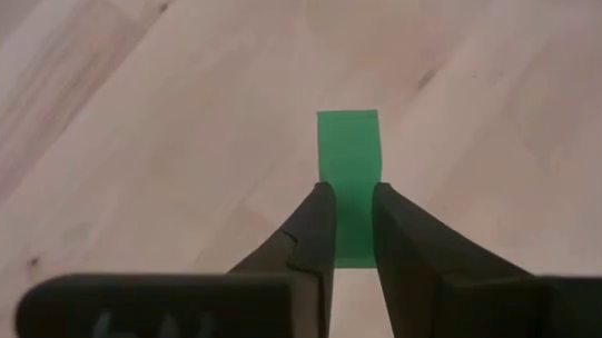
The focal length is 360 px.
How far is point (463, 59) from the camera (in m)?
0.23
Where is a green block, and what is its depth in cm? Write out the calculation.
Position in the image: (347, 136)
Opposite edges: (347, 111), (354, 267)
Size in pixels = sqrt((354 - 347)^2 + (267 - 111)^2) = 156 px
Actual size ≈ 4.7 cm
Distance = focal length * actual size / size in pixels = 360 * 4.7 / 156 = 10.8 cm
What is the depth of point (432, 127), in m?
0.22
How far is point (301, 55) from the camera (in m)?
0.20
